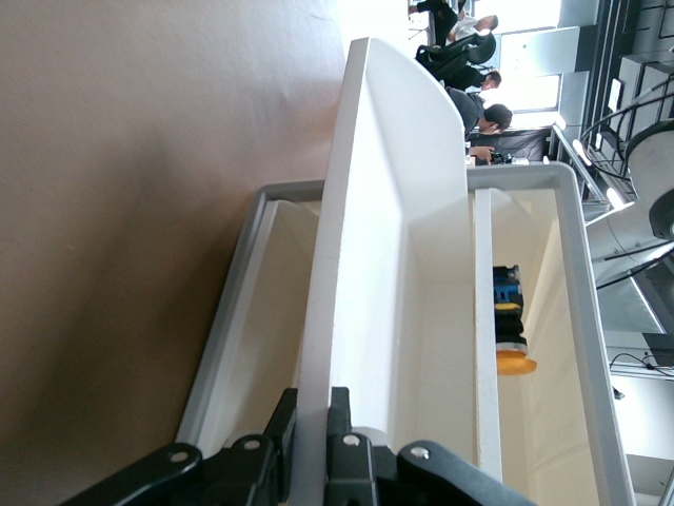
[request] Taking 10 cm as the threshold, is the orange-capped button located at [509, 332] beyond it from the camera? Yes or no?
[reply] yes
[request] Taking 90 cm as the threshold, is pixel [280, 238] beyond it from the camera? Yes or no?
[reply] no
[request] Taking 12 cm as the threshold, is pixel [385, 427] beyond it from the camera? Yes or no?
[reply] yes
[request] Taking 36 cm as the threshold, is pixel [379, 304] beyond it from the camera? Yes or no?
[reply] no
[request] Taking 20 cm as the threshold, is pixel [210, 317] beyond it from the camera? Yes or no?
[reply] yes
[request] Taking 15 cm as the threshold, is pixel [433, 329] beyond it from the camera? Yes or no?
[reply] yes
